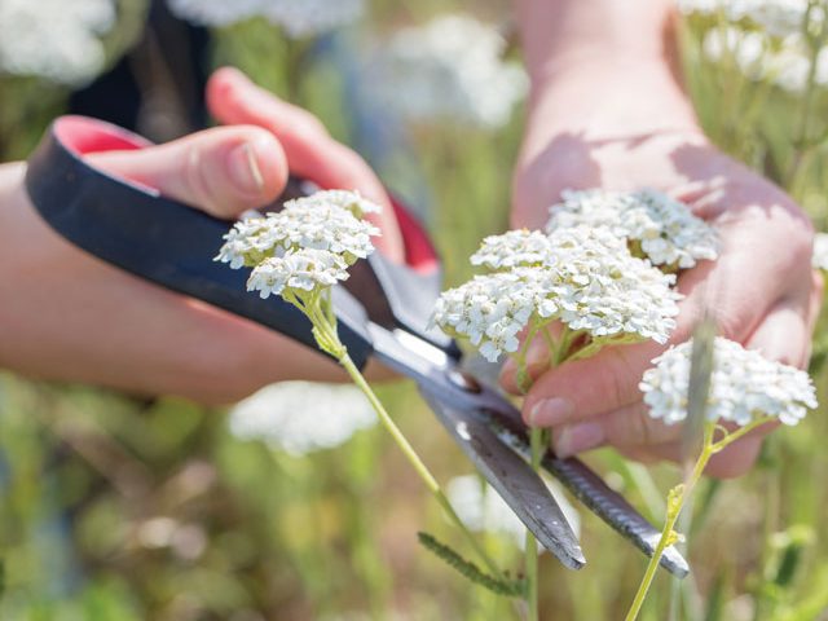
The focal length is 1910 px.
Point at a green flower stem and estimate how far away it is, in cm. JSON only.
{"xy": [342, 355], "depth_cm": 45.9}
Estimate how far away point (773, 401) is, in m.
0.436
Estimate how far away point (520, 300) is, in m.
0.454
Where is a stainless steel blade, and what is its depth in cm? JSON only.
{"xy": [509, 440], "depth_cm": 52.0}
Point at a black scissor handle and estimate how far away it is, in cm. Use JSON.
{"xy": [154, 230], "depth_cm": 53.6}
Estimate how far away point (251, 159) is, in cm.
52.5
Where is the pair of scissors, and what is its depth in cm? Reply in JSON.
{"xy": [357, 308], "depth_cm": 54.5}
